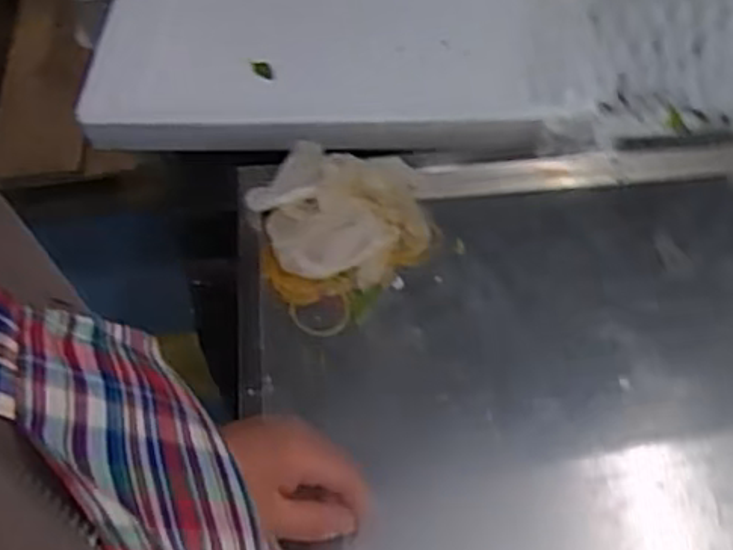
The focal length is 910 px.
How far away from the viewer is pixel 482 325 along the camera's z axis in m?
0.682

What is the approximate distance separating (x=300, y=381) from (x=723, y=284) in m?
0.321

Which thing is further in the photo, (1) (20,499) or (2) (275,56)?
(2) (275,56)

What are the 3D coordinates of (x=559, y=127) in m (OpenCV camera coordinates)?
(0.157, -0.120, 0.740)

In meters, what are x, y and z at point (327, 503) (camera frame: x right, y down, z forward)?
(-0.024, 0.139, 0.561)

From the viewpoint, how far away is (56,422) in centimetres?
27.3

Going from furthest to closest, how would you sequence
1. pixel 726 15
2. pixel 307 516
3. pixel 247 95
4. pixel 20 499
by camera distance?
pixel 247 95
pixel 726 15
pixel 307 516
pixel 20 499

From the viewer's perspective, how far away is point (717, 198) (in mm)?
751

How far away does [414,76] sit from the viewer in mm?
847

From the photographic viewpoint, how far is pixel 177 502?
1.001 feet

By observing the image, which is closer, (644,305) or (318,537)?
(318,537)

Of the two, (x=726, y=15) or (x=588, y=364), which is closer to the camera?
(x=588, y=364)

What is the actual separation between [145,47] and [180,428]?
596 mm

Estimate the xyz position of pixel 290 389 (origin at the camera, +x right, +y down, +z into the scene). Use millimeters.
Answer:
(-54, 81, 653)

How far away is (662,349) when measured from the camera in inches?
26.14

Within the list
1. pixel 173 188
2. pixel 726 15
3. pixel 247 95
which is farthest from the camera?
pixel 173 188

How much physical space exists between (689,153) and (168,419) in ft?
1.810

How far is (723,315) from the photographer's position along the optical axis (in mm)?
675

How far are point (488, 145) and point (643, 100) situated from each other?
0.150m

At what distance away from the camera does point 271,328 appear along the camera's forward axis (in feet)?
2.218

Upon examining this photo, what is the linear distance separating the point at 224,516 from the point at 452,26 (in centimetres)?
62.8

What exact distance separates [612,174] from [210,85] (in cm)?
36.5

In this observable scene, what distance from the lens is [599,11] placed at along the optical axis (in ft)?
2.595
